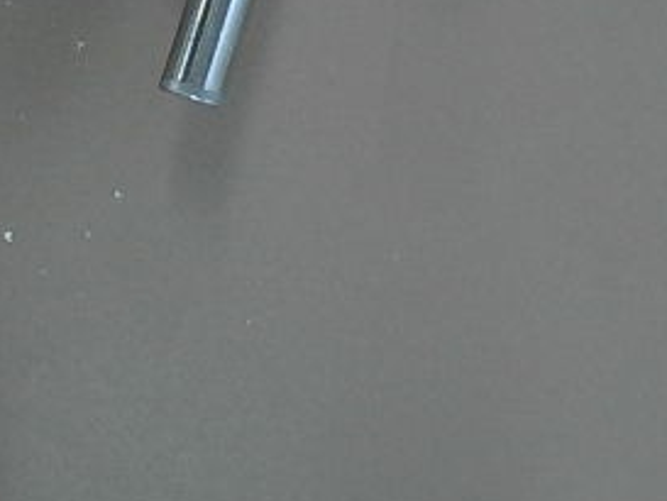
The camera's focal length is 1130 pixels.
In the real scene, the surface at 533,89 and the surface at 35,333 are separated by 184 mm, point to point.
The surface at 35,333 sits 375 mm from the camera.
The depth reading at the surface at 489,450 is 406 mm.
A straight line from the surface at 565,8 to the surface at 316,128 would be 94 mm long.
